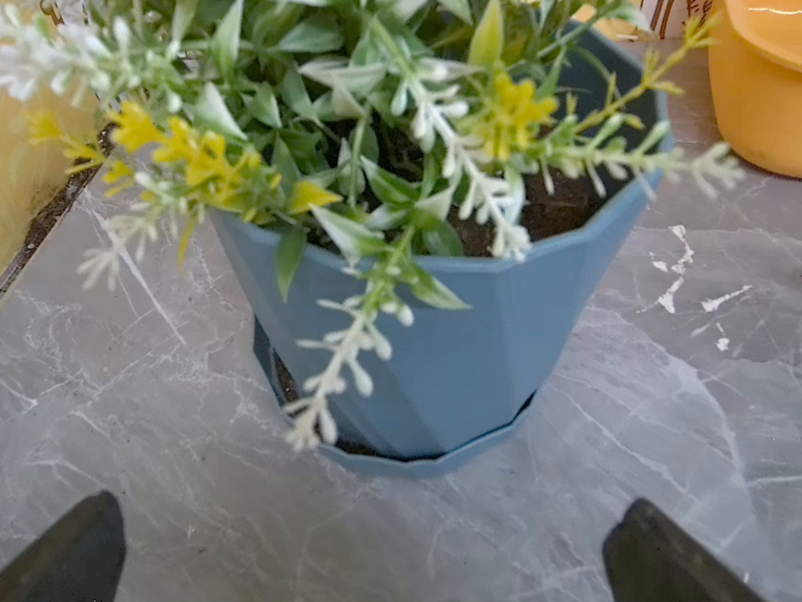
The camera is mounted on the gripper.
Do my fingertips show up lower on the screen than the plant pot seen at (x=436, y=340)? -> Yes
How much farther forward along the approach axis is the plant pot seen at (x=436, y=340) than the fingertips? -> 3.3 cm
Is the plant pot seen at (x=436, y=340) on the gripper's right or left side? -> Right
